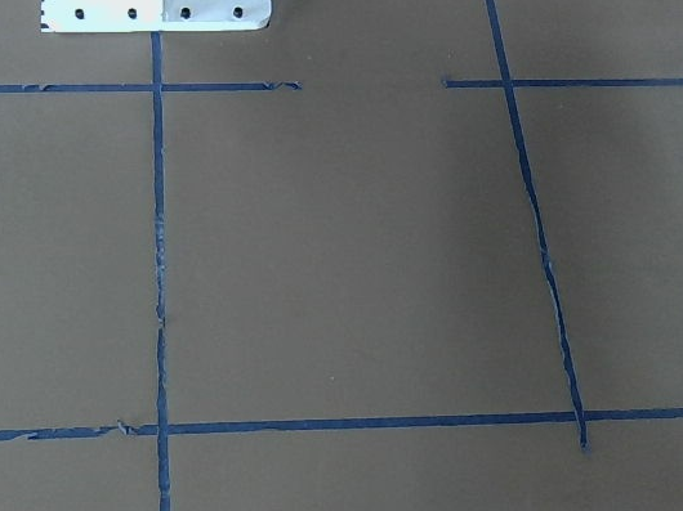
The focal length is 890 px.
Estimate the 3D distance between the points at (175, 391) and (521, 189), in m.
0.438
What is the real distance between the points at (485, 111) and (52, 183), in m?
0.490
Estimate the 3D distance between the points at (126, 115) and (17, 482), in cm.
41.6
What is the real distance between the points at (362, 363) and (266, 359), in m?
0.095
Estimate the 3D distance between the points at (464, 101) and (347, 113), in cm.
13.7
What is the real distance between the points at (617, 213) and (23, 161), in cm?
64.1
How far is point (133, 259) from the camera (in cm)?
91.3
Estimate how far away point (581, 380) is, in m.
0.880
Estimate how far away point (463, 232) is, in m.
0.937
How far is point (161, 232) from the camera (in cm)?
92.1
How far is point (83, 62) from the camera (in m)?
1.004
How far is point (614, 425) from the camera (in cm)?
85.4
